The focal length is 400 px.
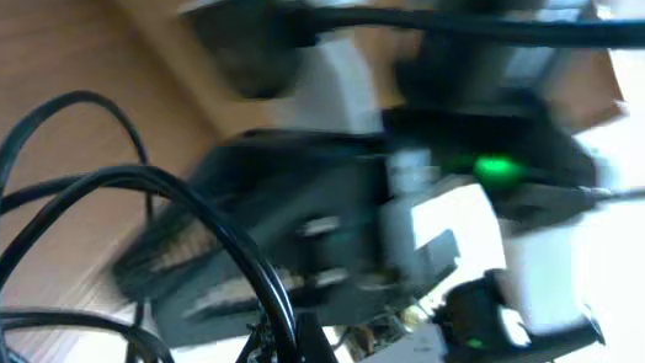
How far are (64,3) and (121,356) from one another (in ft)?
2.001

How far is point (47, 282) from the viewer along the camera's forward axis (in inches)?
16.72

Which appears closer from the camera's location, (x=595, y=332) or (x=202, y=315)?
(x=202, y=315)

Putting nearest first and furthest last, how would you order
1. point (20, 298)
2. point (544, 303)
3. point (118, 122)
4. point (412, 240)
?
point (412, 240)
point (544, 303)
point (20, 298)
point (118, 122)

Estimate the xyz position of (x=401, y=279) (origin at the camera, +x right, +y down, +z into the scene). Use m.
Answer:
(0.030, 0.037, 0.152)

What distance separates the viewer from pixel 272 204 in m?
0.129

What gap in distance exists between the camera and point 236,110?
96.1 cm

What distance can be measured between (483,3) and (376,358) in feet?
1.486

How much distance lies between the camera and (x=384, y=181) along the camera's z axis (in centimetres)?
14.3

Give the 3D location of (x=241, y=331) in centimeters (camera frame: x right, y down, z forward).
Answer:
(-2.7, 5.0, 13.1)

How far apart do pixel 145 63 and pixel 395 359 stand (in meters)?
0.733

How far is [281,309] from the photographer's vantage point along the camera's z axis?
8.6 centimetres

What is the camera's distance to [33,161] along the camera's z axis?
0.482 m

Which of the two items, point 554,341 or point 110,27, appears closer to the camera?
point 554,341

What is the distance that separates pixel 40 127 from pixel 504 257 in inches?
22.65

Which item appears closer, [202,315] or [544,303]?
[202,315]

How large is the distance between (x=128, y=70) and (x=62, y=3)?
0.493ft

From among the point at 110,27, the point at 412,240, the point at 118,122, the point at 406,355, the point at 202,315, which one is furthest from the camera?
the point at 110,27

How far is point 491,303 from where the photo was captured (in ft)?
1.398

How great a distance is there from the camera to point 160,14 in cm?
85.7

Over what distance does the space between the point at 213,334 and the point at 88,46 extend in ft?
2.398

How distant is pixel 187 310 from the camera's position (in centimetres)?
11.9

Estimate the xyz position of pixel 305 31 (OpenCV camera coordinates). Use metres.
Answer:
(-0.006, -0.051, 0.138)
